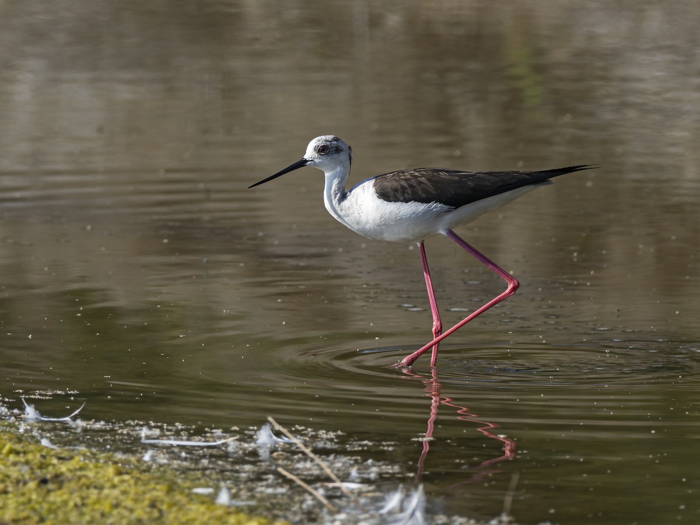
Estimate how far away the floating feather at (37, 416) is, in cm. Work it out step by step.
Opposite edges: (21, 401), (84, 406)
Actual size ~ 31.6 cm
Size in the image = sqrt((84 - 21)**2 + (406 - 401)**2) = 63 px
Focal length ~ 2410 px
Depth = focal length * actual size / size in the image = 2410 * 31.6 / 63 = 1208.8 cm
